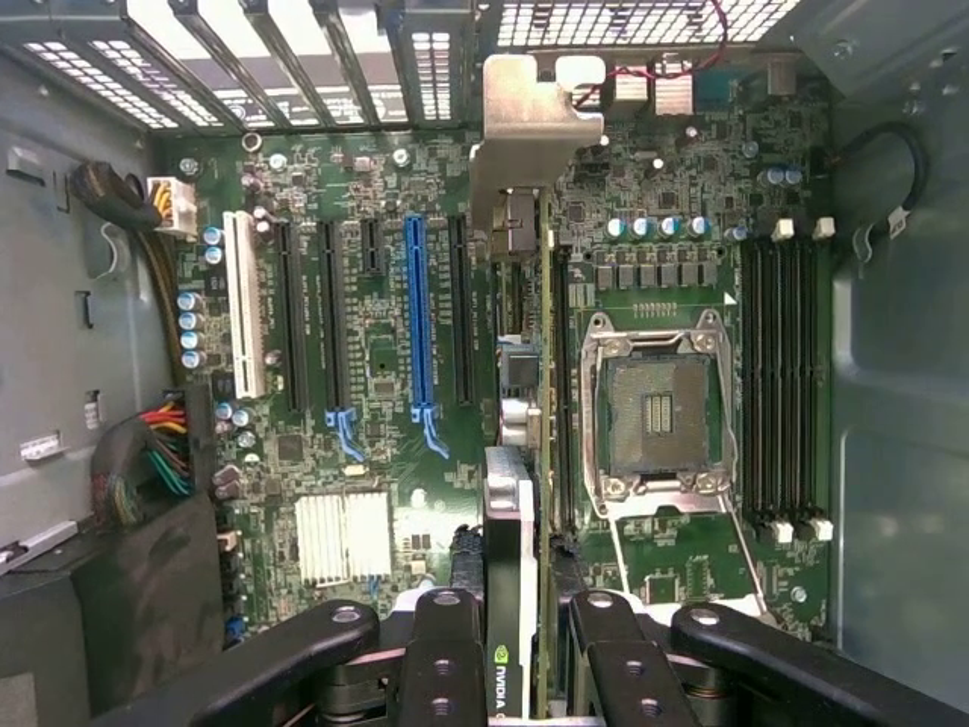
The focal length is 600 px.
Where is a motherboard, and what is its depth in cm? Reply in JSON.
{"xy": [371, 385], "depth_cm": 29.0}
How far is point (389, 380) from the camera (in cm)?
29.1
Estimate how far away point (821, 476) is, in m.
0.302
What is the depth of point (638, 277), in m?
0.290
